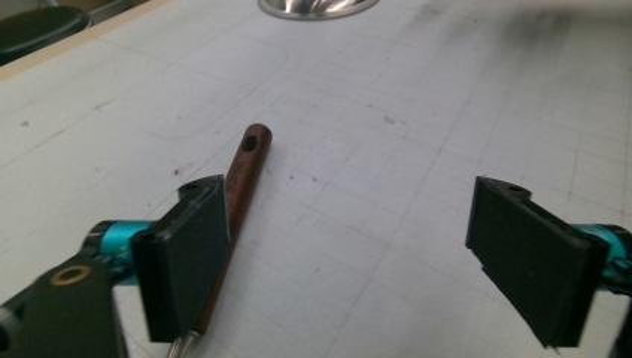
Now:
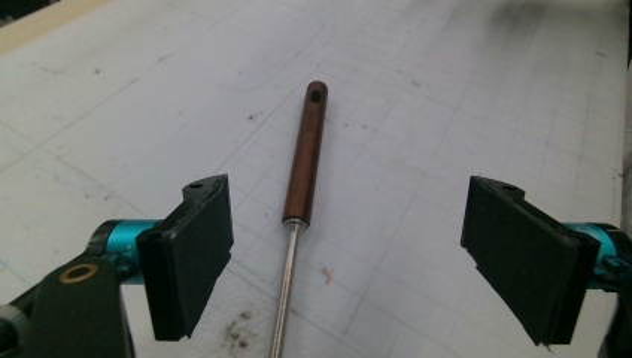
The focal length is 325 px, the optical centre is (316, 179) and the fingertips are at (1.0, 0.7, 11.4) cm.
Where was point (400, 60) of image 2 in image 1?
[372, 92]
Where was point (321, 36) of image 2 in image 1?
[281, 71]
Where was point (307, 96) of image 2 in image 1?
[241, 143]
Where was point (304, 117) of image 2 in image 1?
[230, 170]
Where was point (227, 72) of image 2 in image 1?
[165, 117]
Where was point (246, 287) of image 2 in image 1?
out of view
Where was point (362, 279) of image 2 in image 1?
out of view
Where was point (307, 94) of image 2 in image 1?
[242, 141]
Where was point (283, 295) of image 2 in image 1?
out of view
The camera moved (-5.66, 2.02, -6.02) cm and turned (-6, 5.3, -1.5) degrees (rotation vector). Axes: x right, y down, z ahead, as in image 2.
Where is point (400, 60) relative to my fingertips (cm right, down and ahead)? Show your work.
Match in image 1: (372, 92)
Lens distortion: small
Without the rotation = (372, 92) rotated by (6, -5.3, 1.5) degrees = (346, 57)
Disparity in x = 346 - 400 = -54 px
Pixels from centre = 346 - 316 = 30 px
Depth = (focal length * move right - pixels from centre * move ahead) / disparity = (325 * (-5.66) - 30 * (-6.02)) / (-54) = (-1839.5 - (-180.6)) / (-54) = -1658.9 / (-54) = 30.7 cm
Right of the camera = (x - centre x) * depth / focal length = (400 - 316) * 30.7 / 325 = 7.9 cm
Down from the camera = (y - centre y) * depth / focal length = (60 - 179) * 30.7 / 325 = -11.2 cm
Offset = (right, down, depth) - fingertips = (7.9, -11.2, 30.7) - (1.0, 0.7, 11.4) = (6.9, -11.9, 19.3) cm
Between the fingers? no
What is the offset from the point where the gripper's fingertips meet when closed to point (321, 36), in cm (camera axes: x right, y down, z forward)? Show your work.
Match in image 1: (281, 71)
Lens distortion: small
Without the rotation = (281, 71) rotated by (6, -5.3, 1.5) degrees = (251, 28)
Disparity in x = 251 - 321 = -70 px
Pixels from centre = 251 - 316 = -65 px
Depth = (focal length * move right - pixels from centre * move ahead) / disparity = (325 * (-5.66) - (-65) * (-6.02)) / (-70) = (-1839.5 - 391.3) / (-70) = -2230.8 / (-70) = 31.9 cm
Right of the camera = (x - centre x) * depth / focal length = (321 - 316) * 31.9 / 325 = 0.5 cm
Down from the camera = (y - centre y) * depth / focal length = (36 - 179) * 31.9 / 325 = -14.0 cm
Offset = (right, down, depth) - fingertips = (0.5, -14.0, 31.9) - (1.0, 0.7, 11.4) = (-0.5, -14.7, 20.5) cm
Between the fingers? no
